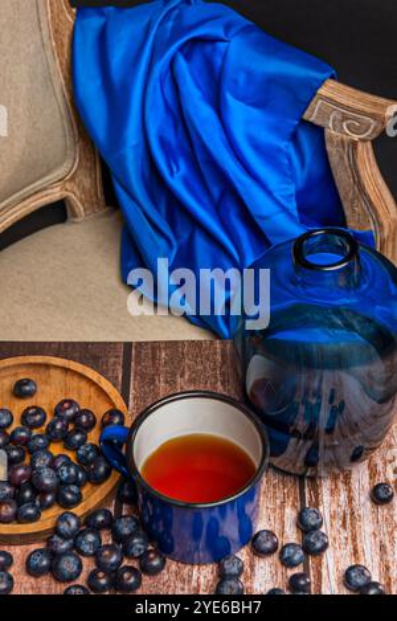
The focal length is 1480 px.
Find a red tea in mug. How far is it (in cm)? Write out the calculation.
Position in the image: (199, 469)
Edges: (142, 469), (254, 468)
Apparent size = √((254 - 142)² + (469 - 468)²) = 112 px
Physical size ≈ 7.0 cm
Distance from the camera = focal length × physical size / apparent size = 1480 × 7.0 / 112 = 92.5 cm
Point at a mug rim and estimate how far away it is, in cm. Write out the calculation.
Position in the image: (192, 396)
Edges: (126, 445), (269, 449)
Apparent size = √((269 - 126)² + (449 - 445)²) = 143 px
Physical size ≈ 8.6 cm
Distance from the camera = focal length × physical size / apparent size = 1480 × 8.6 / 143 = 89.0 cm
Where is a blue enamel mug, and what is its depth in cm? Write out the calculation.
Position in the image: (184, 517)
Edges: (172, 395), (213, 562)
Apparent size = √((213 - 172)² + (562 - 395)²) = 172 px
Physical size ≈ 10.5 cm
Distance from the camera = focal length × physical size / apparent size = 1480 × 10.5 / 172 = 90.3 cm
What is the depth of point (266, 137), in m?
1.255
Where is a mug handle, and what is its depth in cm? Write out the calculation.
Position in the image: (114, 449)
Edges: (111, 425), (123, 476)
Apparent size = √((123 - 111)² + (476 - 425)²) = 52 px
Physical size ≈ 3.2 cm
Distance from the camera = focal length × physical size / apparent size = 1480 × 3.2 / 52 = 91.1 cm
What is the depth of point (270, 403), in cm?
93.3
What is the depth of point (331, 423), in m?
0.923
